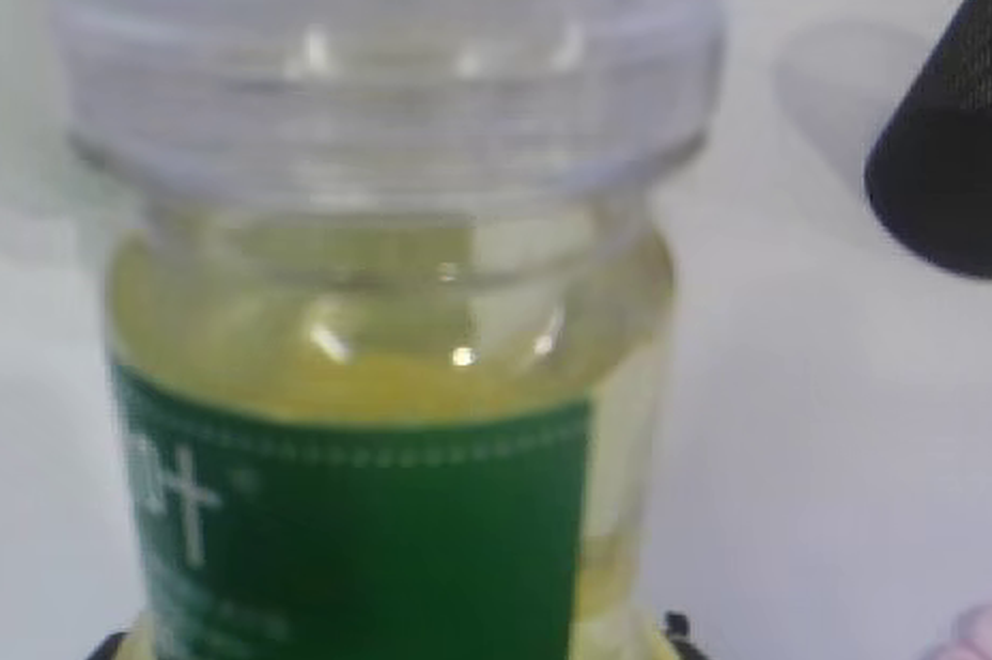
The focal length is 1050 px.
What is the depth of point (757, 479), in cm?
35.0
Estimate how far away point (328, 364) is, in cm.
34.4
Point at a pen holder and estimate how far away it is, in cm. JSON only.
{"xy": [965, 167], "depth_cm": 36.6}
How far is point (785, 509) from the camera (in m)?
0.345
